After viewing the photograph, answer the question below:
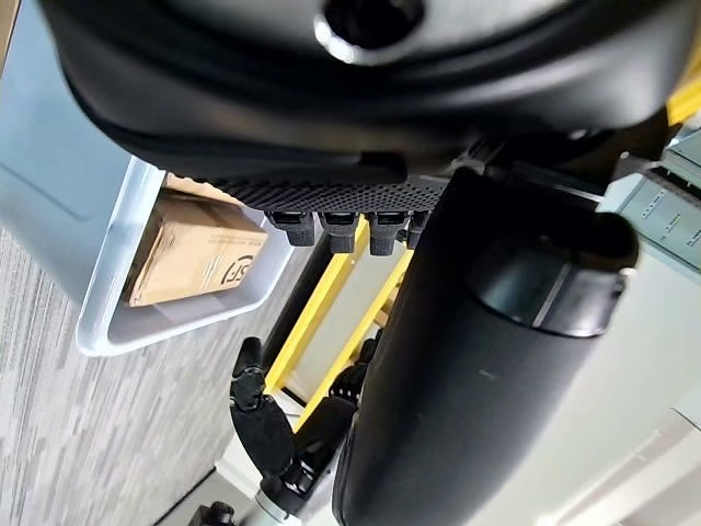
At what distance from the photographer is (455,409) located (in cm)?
6.3

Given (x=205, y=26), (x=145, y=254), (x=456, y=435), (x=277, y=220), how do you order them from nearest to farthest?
(x=205, y=26) → (x=456, y=435) → (x=277, y=220) → (x=145, y=254)

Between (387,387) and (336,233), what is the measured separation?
10.2cm

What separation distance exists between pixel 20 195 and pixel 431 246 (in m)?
0.540

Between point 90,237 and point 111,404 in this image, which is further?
point 111,404

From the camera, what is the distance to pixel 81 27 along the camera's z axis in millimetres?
38

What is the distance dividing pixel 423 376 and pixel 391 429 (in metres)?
0.019

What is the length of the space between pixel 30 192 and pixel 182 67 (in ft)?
1.656

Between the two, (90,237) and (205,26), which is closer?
(205,26)

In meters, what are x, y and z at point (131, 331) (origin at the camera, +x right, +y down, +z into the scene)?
(-0.302, 0.070, 0.441)

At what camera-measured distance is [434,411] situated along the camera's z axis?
0.065 meters

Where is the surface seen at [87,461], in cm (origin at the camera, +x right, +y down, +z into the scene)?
(-95.6, 63.7, 116.3)

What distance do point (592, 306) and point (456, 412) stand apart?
30 mm

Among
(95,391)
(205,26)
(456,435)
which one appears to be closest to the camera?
(205,26)

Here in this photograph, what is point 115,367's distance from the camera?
1038 millimetres

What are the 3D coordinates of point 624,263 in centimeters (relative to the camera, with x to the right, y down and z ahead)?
(3.8, -0.2, 4.8)

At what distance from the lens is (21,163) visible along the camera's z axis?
38.6 centimetres

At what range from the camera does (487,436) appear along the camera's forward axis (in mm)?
64

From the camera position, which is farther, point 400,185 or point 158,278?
point 158,278

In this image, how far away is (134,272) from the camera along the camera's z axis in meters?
0.440

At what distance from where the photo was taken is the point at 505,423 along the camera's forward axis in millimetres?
62

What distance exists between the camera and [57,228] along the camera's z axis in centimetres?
37.0
